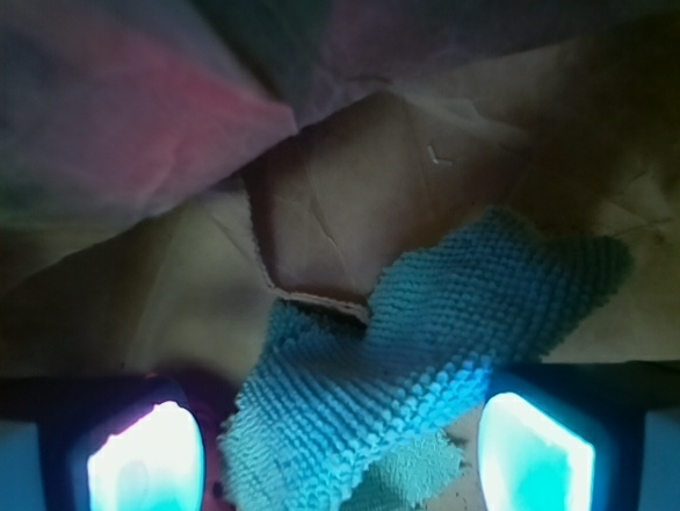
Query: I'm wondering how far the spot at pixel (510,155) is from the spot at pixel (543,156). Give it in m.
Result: approx. 0.009 metres
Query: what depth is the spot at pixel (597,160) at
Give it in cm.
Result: approx. 9.7 centimetres
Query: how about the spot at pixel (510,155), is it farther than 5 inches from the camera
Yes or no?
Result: no
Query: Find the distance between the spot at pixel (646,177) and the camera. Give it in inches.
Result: approx. 3.7 inches
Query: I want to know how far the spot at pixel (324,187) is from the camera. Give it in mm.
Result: approx. 107 millimetres
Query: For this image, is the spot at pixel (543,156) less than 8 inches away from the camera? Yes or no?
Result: yes
